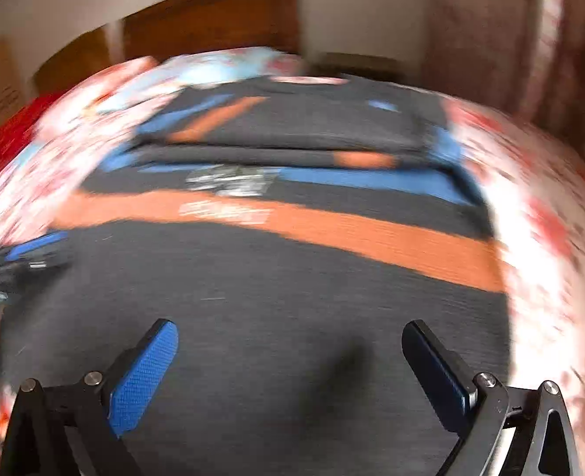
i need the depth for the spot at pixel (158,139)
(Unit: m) 0.268 m
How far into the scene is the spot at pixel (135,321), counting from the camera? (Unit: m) 0.144 m
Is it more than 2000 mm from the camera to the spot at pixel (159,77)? no
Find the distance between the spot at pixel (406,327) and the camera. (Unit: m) 0.102 m
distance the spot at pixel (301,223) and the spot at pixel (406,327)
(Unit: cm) 10.3 cm
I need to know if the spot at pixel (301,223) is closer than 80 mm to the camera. no
